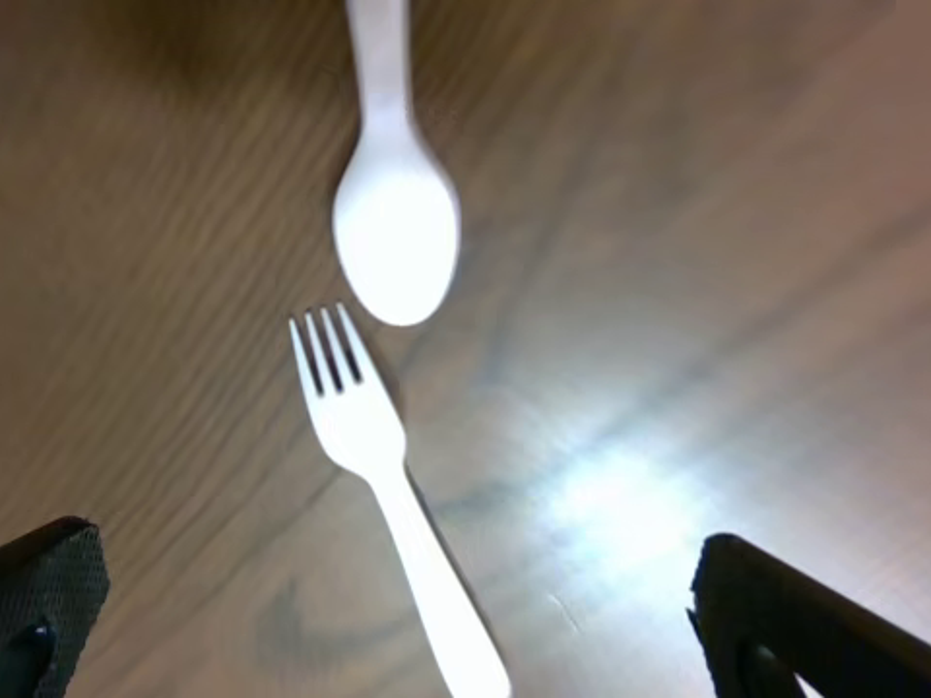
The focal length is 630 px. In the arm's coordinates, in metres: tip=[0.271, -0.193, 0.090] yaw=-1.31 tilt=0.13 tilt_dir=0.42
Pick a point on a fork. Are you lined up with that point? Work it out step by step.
Fork: at (357, 427)
Where the gripper would land: (402, 364)
Gap right in the picture: about -0.013 m
Gap up in the picture: about -0.018 m
Picture right, in the arm's axes = (cos(yaw), sin(yaw)) = (cos(-1.31), sin(-1.31)) = (0.258, -0.966)
Picture up, in the arm's axes = (-sin(yaw), cos(yaw)) = (0.966, 0.258)
Move = gap right * picture right + gap up * picture up = -0.013 * (0.258, -0.966) + (-0.018) * (0.966, 0.258) = (-0.021, 0.008) m
New position = tip + move = (0.271, -0.193) + (-0.021, 0.008) = (0.250, -0.185) m
Distance to move = sqrt((-0.021)^2 + 0.008^2) = 0.022 m
Lined up (within 0.02 m)? 0.022 >= 0.02, so no
